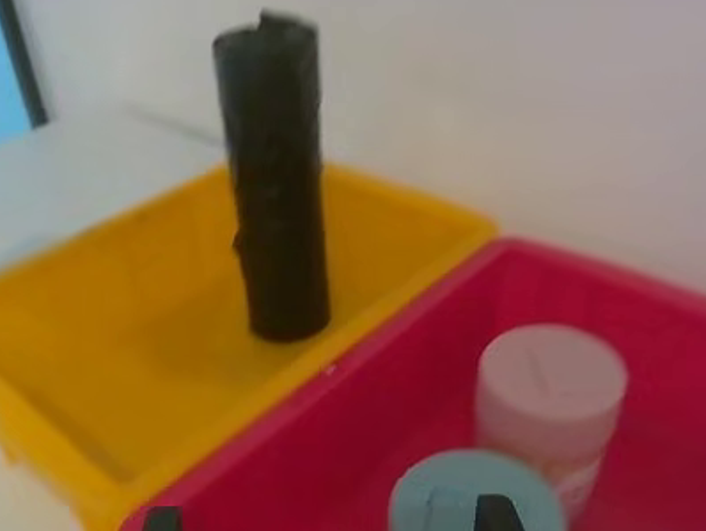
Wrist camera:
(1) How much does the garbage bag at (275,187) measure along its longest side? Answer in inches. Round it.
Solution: around 7 in
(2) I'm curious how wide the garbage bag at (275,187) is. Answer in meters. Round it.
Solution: around 0.04 m
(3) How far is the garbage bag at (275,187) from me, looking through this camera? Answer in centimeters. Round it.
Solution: around 34 cm
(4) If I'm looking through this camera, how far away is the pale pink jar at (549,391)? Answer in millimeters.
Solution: around 241 mm
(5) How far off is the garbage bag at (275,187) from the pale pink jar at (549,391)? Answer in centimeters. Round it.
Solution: around 17 cm
